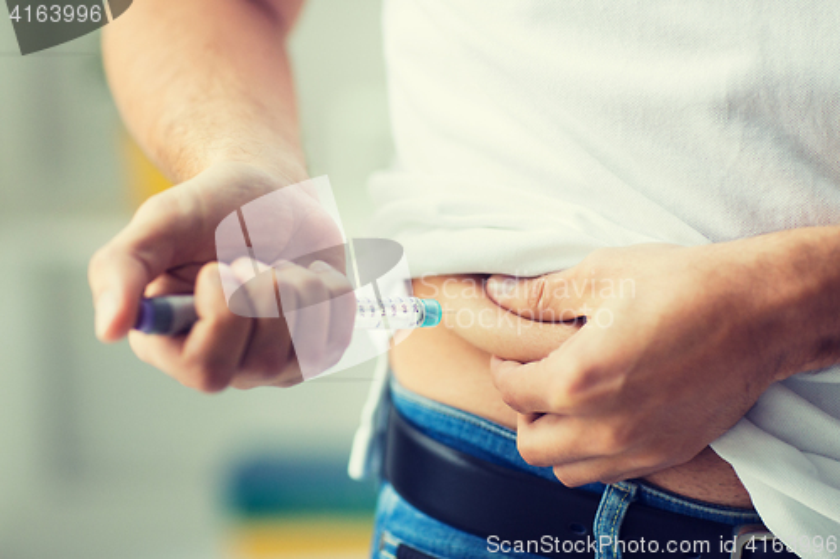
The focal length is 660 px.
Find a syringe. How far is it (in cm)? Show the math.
Location: (367, 313)
Edges: (138, 316), (441, 313)
Apparent size = sqrt((441 - 138)**2 + (316 - 313)**2) = 303 px
Actual size ~ 15.0 cm
Depth = focal length * actual size / apparent size = 660 * 15.0 / 303 = 32.7 cm
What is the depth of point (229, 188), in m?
0.318
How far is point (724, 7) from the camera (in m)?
0.359
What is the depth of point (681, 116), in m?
0.372
